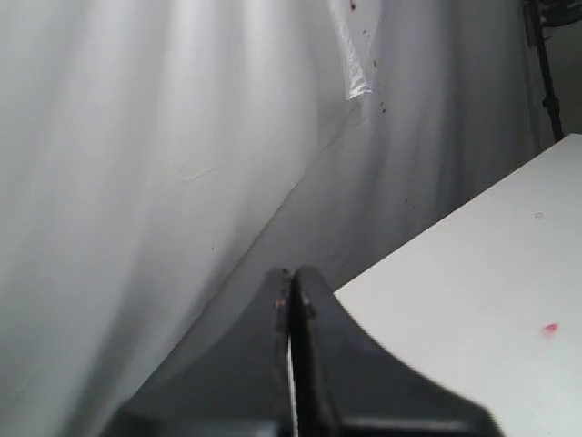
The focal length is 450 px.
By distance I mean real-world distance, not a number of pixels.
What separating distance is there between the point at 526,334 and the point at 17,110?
2.587ft

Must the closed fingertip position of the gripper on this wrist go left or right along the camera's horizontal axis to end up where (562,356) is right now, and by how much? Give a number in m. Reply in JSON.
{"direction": "right", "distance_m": 0.322}

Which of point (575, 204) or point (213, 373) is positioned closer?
point (213, 373)

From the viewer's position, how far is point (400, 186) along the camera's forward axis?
114.3 cm

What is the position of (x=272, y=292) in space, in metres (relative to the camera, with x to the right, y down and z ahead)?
(-0.004, 0.021, 0.099)

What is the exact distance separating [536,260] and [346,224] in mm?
474

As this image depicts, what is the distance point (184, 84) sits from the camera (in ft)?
2.64

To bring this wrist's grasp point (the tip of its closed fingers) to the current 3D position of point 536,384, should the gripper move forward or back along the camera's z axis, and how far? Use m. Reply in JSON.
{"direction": "forward", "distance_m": 0.398}

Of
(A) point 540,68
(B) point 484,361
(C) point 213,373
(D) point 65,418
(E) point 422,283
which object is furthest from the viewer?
(A) point 540,68

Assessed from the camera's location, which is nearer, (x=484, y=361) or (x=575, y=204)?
(x=484, y=361)

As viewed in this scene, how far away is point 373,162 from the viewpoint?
3.562ft

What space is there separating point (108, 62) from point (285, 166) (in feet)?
1.29

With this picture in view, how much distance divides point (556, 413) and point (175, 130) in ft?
2.28

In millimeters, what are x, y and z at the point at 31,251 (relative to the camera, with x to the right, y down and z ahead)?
(-428, 89, 751)

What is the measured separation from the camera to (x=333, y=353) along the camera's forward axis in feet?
0.24

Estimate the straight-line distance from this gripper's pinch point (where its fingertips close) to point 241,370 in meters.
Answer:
0.05

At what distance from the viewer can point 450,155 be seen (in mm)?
1183

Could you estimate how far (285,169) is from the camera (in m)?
0.96

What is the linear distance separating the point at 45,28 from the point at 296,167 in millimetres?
520

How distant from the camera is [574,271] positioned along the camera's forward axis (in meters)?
0.64

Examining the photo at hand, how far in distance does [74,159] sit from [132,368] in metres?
0.43

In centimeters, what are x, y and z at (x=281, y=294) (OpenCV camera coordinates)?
(-0.2, 2.1, 9.8)

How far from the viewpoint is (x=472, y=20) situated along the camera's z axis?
1.10 meters

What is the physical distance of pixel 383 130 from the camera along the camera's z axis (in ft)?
3.52

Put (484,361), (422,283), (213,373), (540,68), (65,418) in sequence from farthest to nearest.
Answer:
(540,68)
(65,418)
(422,283)
(484,361)
(213,373)

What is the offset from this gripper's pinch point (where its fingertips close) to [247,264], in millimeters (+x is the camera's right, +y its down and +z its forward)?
(-93, 113, 859)
